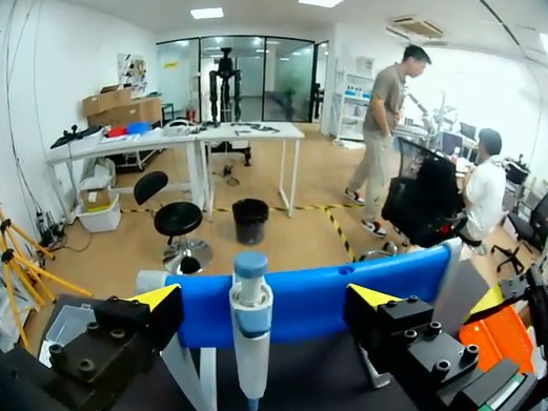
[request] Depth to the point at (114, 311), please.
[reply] 5.8 centimeters.
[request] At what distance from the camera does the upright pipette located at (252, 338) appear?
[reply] 11.6 centimeters.
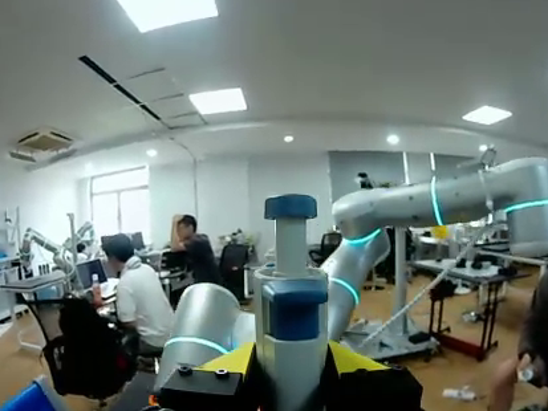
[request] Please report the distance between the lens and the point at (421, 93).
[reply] 287.3 centimeters.
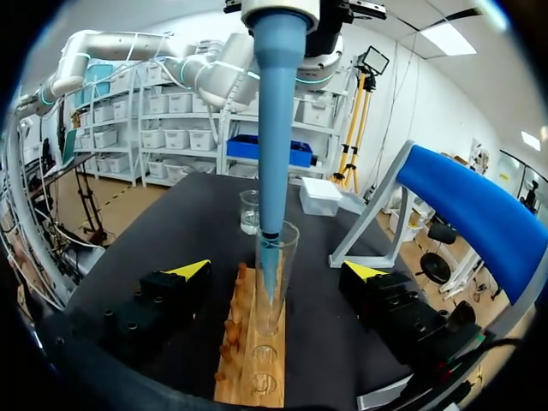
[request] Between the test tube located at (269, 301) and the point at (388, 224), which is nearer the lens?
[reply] The test tube located at (269, 301).
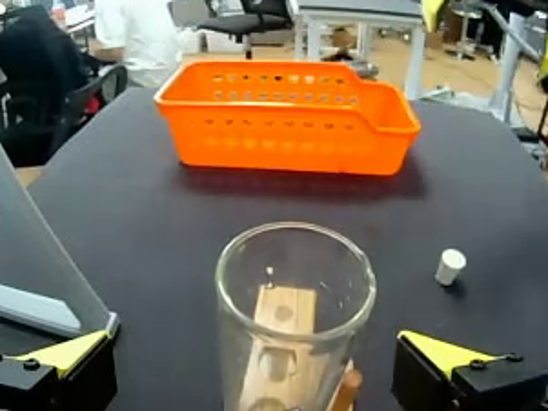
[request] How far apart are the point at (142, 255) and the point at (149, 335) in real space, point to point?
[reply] 8.8 centimeters.
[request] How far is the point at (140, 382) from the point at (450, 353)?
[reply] 22.2 centimeters.
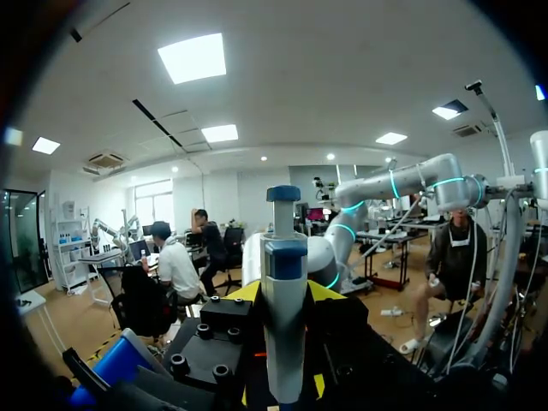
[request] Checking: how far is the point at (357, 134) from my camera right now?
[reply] 341.7 centimeters.
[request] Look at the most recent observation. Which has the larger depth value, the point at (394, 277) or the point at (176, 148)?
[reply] The point at (176, 148).
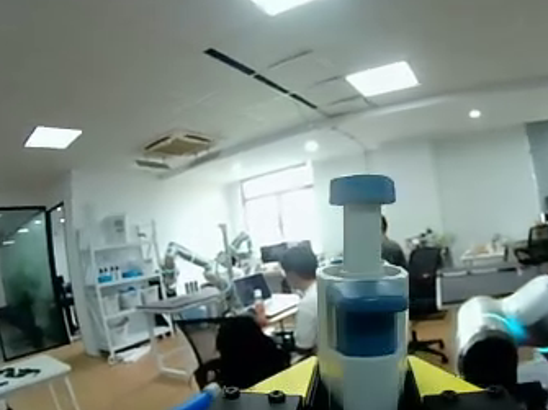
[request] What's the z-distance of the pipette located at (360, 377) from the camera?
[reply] 7.2 centimeters.
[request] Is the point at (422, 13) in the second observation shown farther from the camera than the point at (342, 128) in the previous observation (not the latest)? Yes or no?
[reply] No.
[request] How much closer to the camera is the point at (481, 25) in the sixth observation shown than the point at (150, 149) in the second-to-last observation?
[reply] 60.9 centimeters.
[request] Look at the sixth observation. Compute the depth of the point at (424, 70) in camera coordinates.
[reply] 295.5 centimeters.
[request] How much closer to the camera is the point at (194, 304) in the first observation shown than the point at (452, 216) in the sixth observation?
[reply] 458.2 centimeters.
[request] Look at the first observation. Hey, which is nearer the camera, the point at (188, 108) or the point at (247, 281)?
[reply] The point at (247, 281).
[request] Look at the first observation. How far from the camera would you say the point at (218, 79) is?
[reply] 254.9 centimeters.
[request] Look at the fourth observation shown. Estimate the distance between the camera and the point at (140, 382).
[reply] 23.7 centimeters.
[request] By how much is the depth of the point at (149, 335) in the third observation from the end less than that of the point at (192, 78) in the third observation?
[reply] 4.5 centimeters.
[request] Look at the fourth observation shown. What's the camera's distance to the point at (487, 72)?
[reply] 340.2 centimeters.
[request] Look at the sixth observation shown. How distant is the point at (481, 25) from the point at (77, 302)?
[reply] 566.7 centimeters.
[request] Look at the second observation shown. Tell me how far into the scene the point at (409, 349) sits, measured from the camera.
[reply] 190.5 centimeters.
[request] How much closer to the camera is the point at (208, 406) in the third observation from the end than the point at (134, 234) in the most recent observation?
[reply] 475.6 centimeters.
